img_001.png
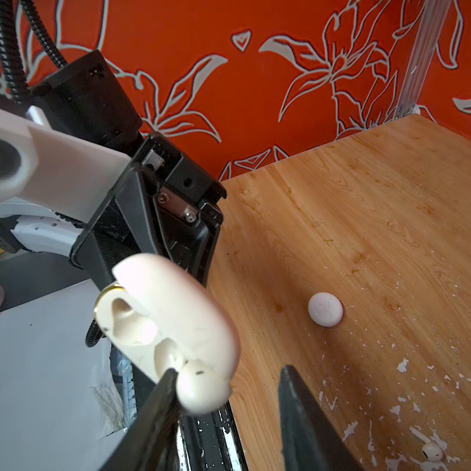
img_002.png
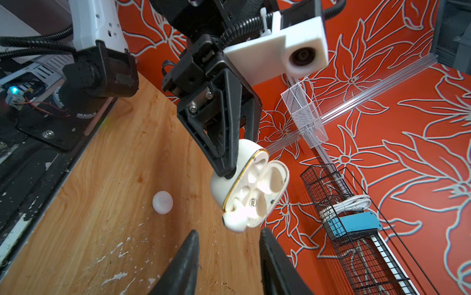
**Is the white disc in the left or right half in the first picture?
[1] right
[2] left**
1

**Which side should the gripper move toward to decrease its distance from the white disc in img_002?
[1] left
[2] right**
1

